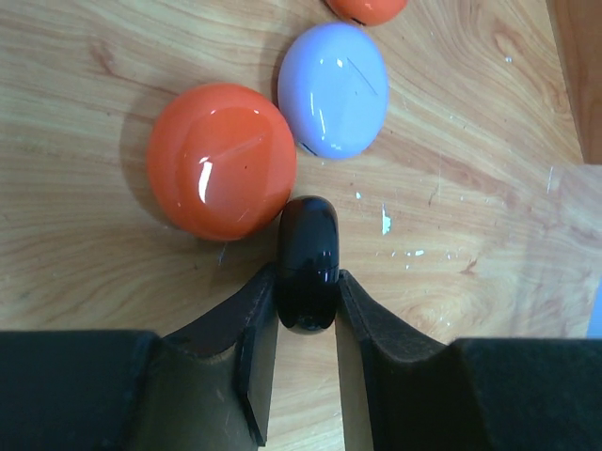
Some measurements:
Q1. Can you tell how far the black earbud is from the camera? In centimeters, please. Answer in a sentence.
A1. It's 11.3 centimetres away.

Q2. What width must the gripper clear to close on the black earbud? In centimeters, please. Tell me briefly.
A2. 2.0 centimetres, roughly.

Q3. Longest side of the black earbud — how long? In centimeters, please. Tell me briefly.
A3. Roughly 4.4 centimetres at its longest.

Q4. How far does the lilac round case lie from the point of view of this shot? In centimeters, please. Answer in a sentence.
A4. The lilac round case sits about 12.8 centimetres away.

